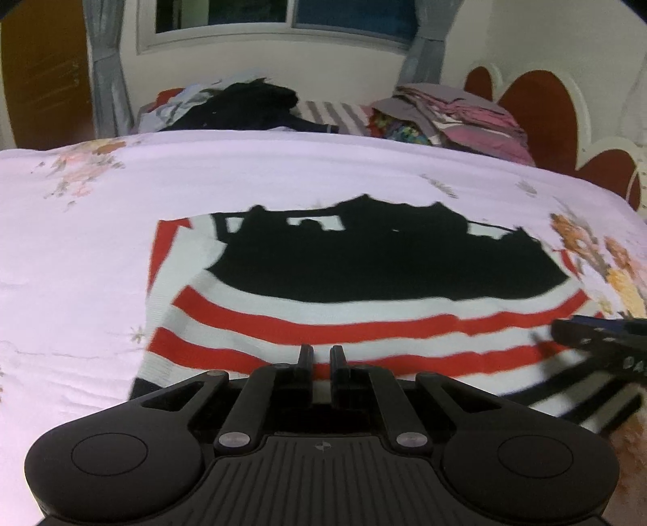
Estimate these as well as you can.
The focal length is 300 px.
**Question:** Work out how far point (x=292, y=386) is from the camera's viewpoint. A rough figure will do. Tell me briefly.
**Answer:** Depth: 10 cm.

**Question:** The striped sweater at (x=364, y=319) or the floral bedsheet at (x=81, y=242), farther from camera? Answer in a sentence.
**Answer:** The floral bedsheet is more distant.

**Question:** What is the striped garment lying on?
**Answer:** a floral bedsheet

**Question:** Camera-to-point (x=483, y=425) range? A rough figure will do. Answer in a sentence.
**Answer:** It's roughly 6 cm from the lens.

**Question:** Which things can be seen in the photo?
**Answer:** A striped garment, a floral sheet, piles of folded fabric and clothes, curtains, a window, a brown door and a black gripper are in view.

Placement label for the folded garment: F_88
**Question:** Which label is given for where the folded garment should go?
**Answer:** The folded garment should go to the place labelled F_88.

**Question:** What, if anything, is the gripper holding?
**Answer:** The gripper does not appear to be holding anything.

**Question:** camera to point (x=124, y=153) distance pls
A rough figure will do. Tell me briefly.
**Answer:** 36 cm.

